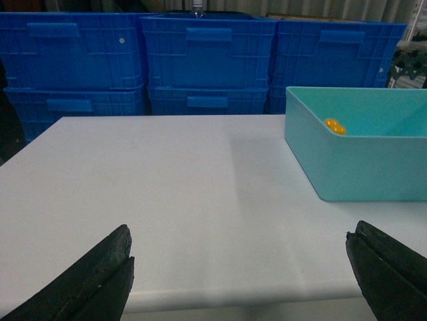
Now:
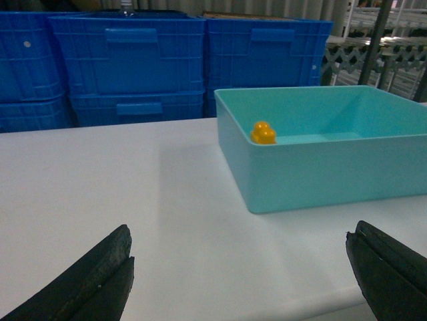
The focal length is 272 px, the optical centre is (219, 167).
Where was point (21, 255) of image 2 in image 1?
[126, 213]
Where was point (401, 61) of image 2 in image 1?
out of view
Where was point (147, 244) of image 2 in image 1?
[230, 217]
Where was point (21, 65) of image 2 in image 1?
[114, 58]
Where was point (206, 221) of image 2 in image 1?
[280, 203]
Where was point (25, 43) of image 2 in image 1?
[120, 39]
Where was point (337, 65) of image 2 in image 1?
[398, 70]
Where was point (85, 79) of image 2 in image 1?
[163, 72]
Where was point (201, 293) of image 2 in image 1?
[283, 260]
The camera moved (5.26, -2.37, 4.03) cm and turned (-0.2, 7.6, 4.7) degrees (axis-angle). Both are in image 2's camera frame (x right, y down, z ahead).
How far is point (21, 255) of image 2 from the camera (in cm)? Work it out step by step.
Same point in image 1: (126, 213)
Lens distortion: small
Corrected for the turn = (126, 213) rotated by (0.2, -7.6, -4.7) degrees = (88, 224)
Parallax in x = 88 - 21 = 67 px
Pixels from centre = 88 - 219 = -131 px
Depth = (focal length * move right - pixels from centre * move ahead) / parallax = (272 * 5.26 - (-131) * 4.03) / 67 = (1430.72 - (-527.93)) / 67 = 1958.65 / 67 = 29.2 cm
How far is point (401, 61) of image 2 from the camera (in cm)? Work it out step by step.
Same point in image 1: out of view, so can't triangulate
Depth ~ 162.9 cm
